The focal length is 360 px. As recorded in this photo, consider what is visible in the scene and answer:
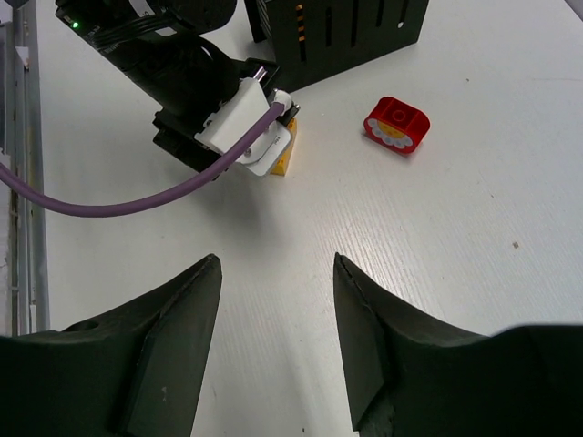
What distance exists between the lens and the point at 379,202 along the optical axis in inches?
15.08

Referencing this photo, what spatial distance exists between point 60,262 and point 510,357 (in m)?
0.456

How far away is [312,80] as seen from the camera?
0.442 metres

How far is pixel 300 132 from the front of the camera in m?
0.424

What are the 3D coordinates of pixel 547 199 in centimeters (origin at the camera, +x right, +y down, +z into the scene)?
(26.6, -2.5, 36.6)

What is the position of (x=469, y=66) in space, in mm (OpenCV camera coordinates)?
(218, -193, 434)

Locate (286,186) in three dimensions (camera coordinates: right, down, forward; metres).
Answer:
(-0.006, -0.042, 0.401)

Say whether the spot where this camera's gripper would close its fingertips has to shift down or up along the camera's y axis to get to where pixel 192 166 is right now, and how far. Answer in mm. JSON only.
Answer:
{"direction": "up", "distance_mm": 65}

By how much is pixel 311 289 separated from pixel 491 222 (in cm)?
19.7

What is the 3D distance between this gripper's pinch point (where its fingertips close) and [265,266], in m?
0.224

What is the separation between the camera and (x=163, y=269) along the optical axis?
1.247 ft

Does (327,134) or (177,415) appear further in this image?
(327,134)

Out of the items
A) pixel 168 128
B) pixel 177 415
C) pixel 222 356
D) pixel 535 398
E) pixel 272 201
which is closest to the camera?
pixel 535 398

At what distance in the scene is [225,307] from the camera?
14.14 inches

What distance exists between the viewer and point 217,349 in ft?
1.134

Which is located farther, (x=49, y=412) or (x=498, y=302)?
(x=498, y=302)

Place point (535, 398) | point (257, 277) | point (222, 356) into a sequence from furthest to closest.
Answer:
point (257, 277)
point (222, 356)
point (535, 398)

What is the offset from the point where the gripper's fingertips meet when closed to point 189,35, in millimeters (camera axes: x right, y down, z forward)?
(-54, -127, 59)

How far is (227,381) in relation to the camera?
13.16 inches

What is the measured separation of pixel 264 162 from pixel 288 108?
1.63 inches

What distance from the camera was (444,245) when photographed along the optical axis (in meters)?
0.360

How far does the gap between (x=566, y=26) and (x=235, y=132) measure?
466mm

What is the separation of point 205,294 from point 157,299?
28 mm

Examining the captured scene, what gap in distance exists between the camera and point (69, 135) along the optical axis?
45.8cm

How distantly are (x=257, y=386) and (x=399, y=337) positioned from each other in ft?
0.976

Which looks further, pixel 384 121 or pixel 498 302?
pixel 384 121

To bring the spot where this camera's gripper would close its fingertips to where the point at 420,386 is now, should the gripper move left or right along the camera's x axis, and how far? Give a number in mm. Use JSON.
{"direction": "right", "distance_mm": 26}
